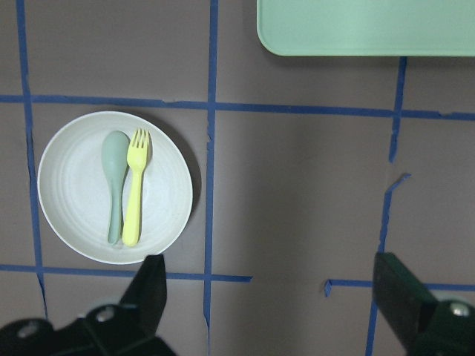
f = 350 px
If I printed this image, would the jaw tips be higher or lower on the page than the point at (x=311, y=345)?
higher
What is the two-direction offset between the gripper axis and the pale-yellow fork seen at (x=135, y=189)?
left by 15.9 cm, down by 3.9 cm
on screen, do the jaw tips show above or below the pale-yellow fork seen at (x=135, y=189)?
below
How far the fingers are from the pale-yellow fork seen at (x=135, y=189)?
roughly 33.2 cm
